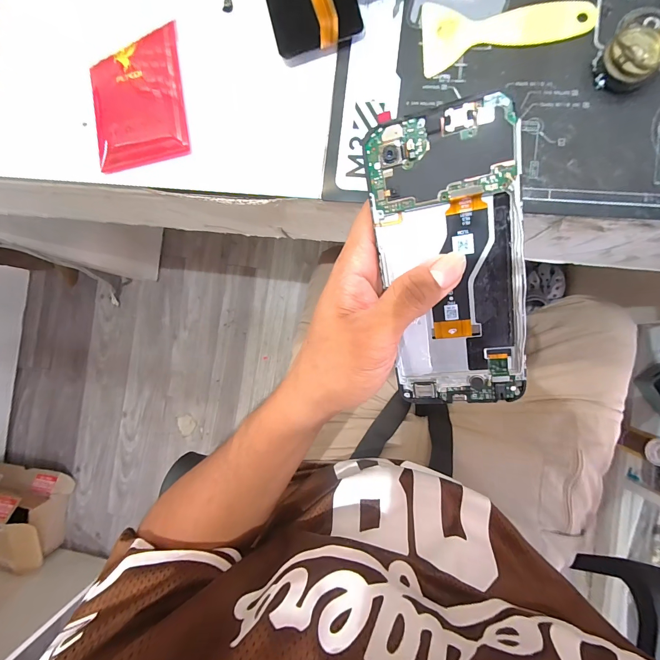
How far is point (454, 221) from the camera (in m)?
0.177
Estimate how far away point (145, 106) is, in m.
0.280
